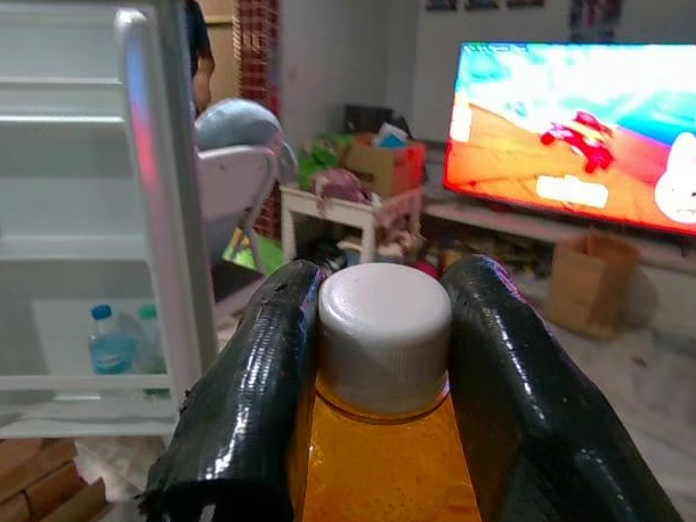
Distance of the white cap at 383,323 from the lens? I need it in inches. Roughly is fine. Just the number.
3
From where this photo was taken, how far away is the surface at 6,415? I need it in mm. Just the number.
799
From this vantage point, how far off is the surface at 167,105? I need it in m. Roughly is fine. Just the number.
0.65
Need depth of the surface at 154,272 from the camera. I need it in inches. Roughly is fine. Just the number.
27
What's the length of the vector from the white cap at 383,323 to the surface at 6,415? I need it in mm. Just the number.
976
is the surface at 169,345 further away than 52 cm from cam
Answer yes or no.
Yes.
